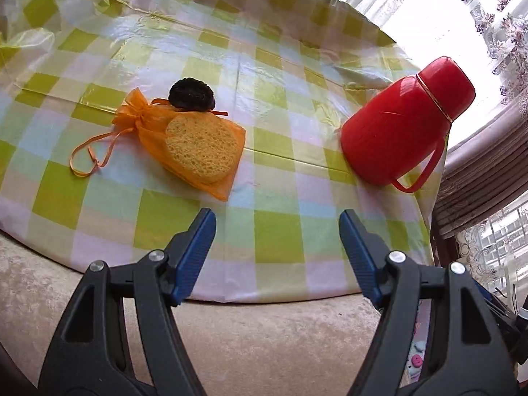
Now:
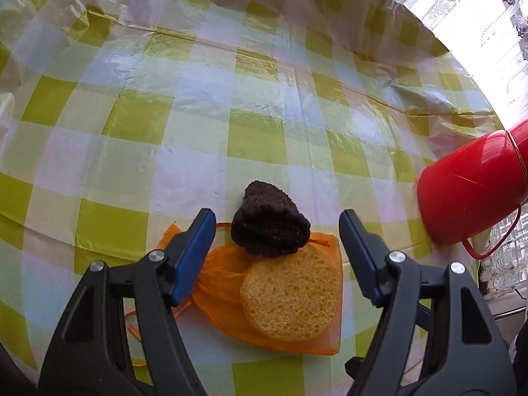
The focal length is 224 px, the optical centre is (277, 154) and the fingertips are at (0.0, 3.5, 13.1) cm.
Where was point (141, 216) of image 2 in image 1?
[122, 93]
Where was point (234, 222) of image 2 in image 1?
[170, 89]
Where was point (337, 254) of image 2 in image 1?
[241, 137]
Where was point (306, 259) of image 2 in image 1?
[212, 123]
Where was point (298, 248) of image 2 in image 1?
[207, 111]
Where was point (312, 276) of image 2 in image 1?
[214, 135]
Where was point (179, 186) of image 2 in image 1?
[148, 83]
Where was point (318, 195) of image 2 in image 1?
[236, 106]
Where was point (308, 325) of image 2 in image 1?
[203, 164]
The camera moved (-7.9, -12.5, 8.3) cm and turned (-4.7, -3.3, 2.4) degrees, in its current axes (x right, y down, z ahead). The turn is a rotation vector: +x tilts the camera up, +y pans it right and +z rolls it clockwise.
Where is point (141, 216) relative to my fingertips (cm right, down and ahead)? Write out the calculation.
Same point in image 1: (122, 93)
Lens distortion: too large to triangulate
Depth ≈ 13.1 cm
Right of the camera ≈ -9.5 cm
Down from the camera ≈ 4.3 cm
Offset = (right, down, depth) - fingertips = (-9.5, 4.3, 13.1) - (0.0, 3.5, 13.1) = (-9.5, 0.8, 0.0) cm
Between the fingers? no
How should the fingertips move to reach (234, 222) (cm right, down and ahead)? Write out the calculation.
Same point in image 1: (170, 89)
Lens distortion: too large to triangulate
Depth ≈ 13.1 cm
Right of the camera = (x - centre x) · depth / focal length = (234 - 277) · 13.1 / 224 = -2.5 cm
Down from the camera = (y - centre y) · depth / focal length = (222 - 154) · 13.1 / 224 = 4.0 cm
Offset = (right, down, depth) - fingertips = (-2.5, 4.0, 13.1) - (0.0, 3.5, 13.1) = (-2.5, 0.5, 0.0) cm
Between the fingers? maybe
